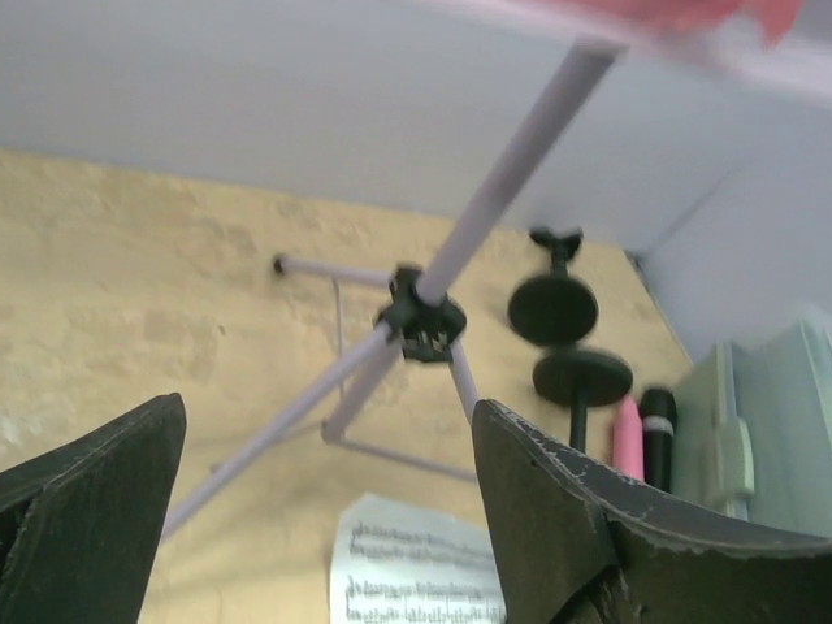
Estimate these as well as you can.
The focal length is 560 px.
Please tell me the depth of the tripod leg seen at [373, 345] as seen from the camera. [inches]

Roughly 14.0 inches

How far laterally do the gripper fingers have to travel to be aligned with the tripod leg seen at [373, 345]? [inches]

0.7 inches right

